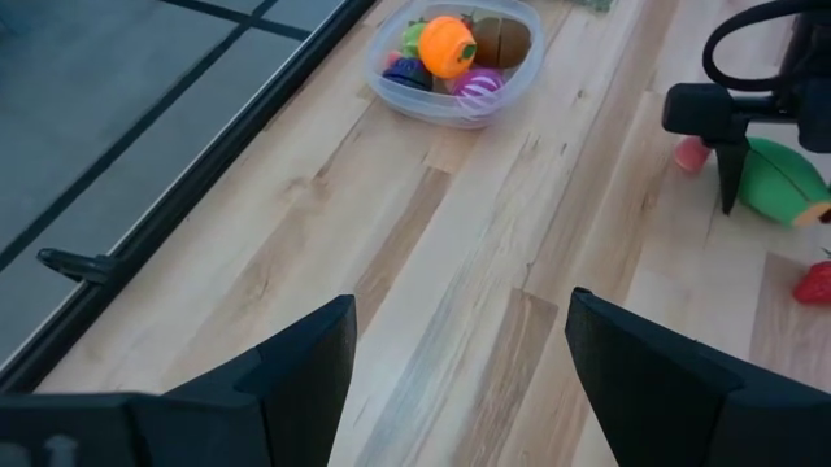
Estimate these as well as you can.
Which horizontal direction in the frame leads the small red strawberry at (812, 292) to the orange toy fruit at (446, 40)?
=> left
Picture-wise, does getting the small red strawberry at (812, 292) to the orange toy fruit at (446, 40) require moving it down or up?
=> up
Is the orange toy fruit at (446, 40) narrow enough to go between the gripper's fingers at their full opening of 1 inch? Write 1 for yes and 0 for no.
=> 0
